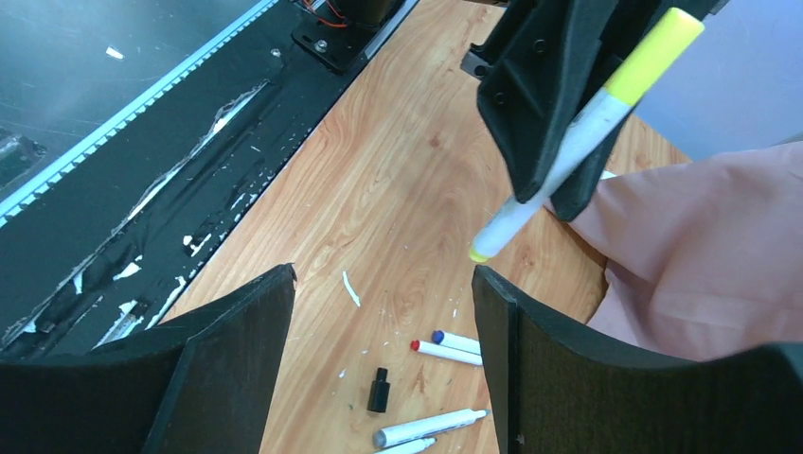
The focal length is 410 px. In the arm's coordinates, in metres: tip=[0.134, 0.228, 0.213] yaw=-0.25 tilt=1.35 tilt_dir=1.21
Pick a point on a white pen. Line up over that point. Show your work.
White pen: pixel (419, 345)
Where the gripper would land: (268, 352)
Offset right in the image ≈ 0.125 m
Offset up in the image ≈ 0.013 m
Image right, in the arm's axes = (cos(yaw), sin(yaw)) = (cos(-0.25), sin(-0.25)) = (0.969, -0.247)
Image up, in the arm's axes = (-sin(yaw), cos(yaw)) = (0.247, 0.969)
Move = offset right × image right + offset up × image up = 0.125 × (0.969, -0.247) + 0.013 × (0.247, 0.969) = (0.124, -0.018) m
Target = tip + move = (0.134, 0.228) + (0.124, -0.018) = (0.258, 0.210) m
Distance to move = √(0.124² + (-0.018)²) = 0.125 m
Lined up already (within 0.02 m)? 0.125 ≥ 0.02, so no
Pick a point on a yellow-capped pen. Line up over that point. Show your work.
Yellow-capped pen: pixel (676, 30)
Where the gripper would land: (268, 352)
Offset right in the image ≈ 0.057 m
Offset up in the image ≈ 0.063 m
Image right, in the arm's axes = (cos(yaw), sin(yaw)) = (cos(-0.25), sin(-0.25)) = (0.969, -0.247)
Image up, in the arm's axes = (-sin(yaw), cos(yaw)) = (0.247, 0.969)
Move = offset right × image right + offset up × image up = 0.057 × (0.969, -0.247) + 0.063 × (0.247, 0.969) = (0.071, 0.047) m
Target = tip + move = (0.134, 0.228) + (0.071, 0.047) = (0.205, 0.275) m
Distance to move = √(0.071² + 0.047²) = 0.085 m
Lined up already (within 0.02 m)? 0.085 ≥ 0.02, so no
